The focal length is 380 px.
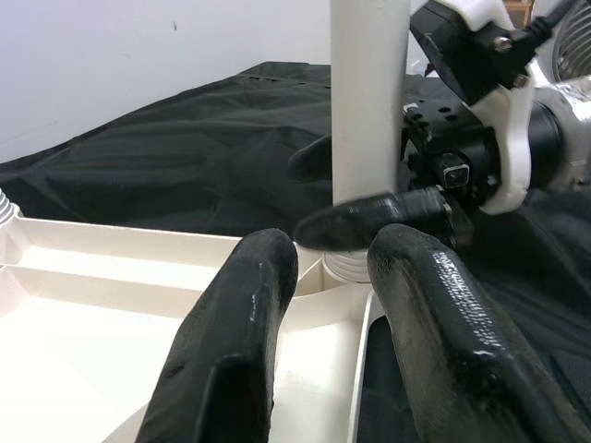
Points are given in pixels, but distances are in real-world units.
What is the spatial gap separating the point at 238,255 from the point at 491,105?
0.498ft

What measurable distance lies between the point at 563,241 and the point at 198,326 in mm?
315

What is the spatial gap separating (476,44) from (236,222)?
245 mm

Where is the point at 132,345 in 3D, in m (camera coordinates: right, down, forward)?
(-0.111, 0.082, 0.248)

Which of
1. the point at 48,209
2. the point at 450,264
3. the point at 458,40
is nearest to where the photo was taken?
the point at 450,264

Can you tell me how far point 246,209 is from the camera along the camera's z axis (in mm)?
358

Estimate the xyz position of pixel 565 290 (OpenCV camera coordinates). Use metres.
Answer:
(0.182, 0.048, 0.258)

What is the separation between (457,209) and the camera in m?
0.175

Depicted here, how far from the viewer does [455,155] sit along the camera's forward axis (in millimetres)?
183

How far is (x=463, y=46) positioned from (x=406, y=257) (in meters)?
0.122

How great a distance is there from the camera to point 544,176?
19.3 centimetres

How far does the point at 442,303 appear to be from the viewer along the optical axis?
0.062 m

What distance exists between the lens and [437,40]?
0.512 ft

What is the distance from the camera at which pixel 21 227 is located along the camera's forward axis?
30.3cm

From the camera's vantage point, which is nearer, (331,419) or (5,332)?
(331,419)

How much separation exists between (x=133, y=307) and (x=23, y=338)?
74 millimetres

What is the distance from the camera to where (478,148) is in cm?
18.1

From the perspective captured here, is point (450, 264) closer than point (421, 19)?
Yes

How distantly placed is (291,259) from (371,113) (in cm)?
11.1

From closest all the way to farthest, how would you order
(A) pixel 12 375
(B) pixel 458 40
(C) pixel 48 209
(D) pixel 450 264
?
1. (D) pixel 450 264
2. (B) pixel 458 40
3. (A) pixel 12 375
4. (C) pixel 48 209

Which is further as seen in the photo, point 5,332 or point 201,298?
point 5,332

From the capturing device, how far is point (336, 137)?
192 millimetres

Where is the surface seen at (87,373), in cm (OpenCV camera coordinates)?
(-13.3, 9.5, 23.3)
